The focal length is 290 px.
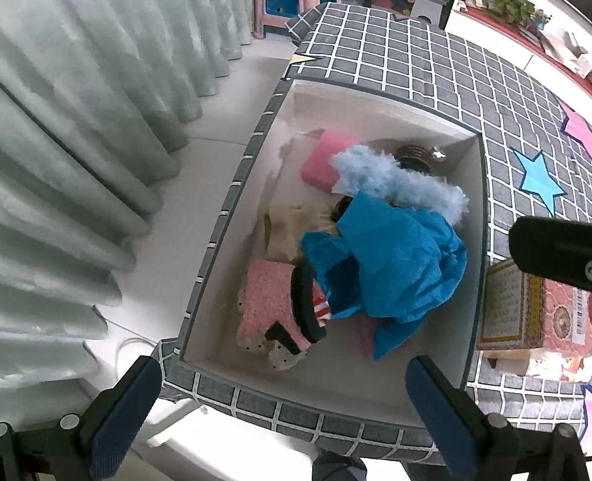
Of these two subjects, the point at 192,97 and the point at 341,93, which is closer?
the point at 341,93

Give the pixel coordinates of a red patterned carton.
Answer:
(537, 311)

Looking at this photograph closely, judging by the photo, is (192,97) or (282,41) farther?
(282,41)

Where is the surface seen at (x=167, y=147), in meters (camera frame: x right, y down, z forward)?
(-0.437, -0.335, 0.910)

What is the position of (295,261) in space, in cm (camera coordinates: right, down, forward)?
(-0.1, 1.8, 24.4)

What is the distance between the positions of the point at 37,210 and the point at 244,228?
22.23 inches

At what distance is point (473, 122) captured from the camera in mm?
361

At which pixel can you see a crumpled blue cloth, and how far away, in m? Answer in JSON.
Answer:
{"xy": [390, 264], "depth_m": 0.175}

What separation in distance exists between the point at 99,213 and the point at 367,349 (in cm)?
74.3

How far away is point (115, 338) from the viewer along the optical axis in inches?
29.97

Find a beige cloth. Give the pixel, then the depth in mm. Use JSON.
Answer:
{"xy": [290, 226], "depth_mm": 244}

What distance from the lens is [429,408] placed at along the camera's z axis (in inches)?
3.06

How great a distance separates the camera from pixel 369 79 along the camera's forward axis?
0.380 metres

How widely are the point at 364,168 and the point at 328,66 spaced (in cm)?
25.3

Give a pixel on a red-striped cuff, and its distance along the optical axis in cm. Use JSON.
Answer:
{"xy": [320, 308], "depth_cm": 20.3}

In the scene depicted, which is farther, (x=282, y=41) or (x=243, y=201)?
(x=282, y=41)

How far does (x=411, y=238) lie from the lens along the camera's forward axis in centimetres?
17.1

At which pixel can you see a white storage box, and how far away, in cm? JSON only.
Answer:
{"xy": [238, 216], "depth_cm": 21.7}

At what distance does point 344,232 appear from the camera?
7.80 inches

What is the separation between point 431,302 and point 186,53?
1050 mm

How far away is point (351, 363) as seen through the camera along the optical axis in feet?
0.813

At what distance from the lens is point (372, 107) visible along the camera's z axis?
10.58 inches
